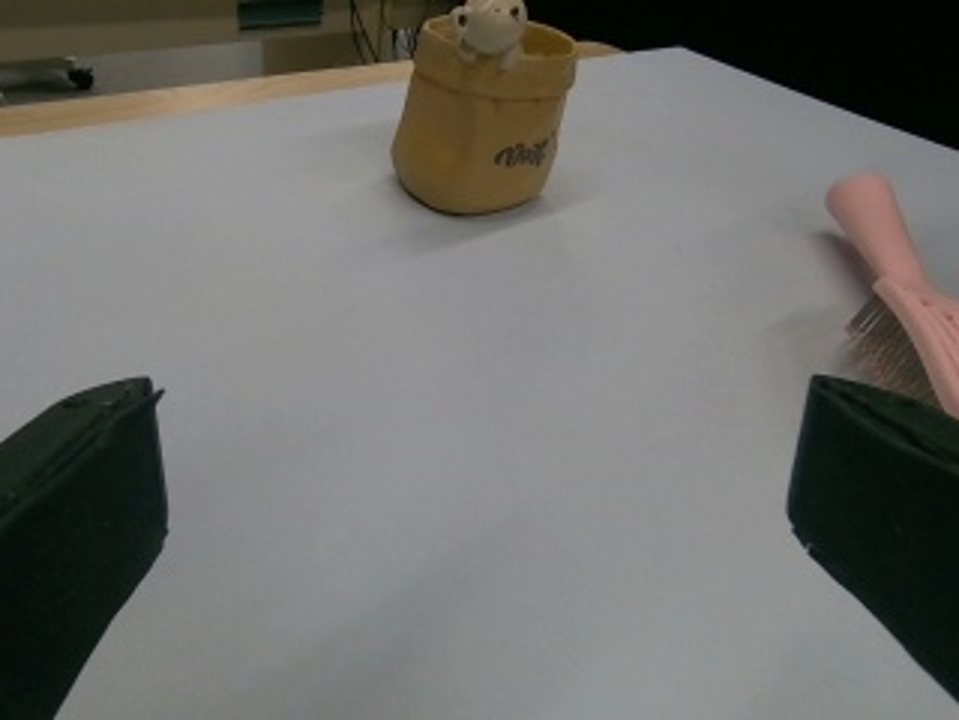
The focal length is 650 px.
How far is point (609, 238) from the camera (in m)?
0.33
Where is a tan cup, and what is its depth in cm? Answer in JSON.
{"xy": [478, 121], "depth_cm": 29.6}
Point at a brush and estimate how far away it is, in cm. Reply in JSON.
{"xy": [957, 340], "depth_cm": 24.0}
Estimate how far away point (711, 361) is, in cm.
26.2
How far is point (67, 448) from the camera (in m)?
0.07
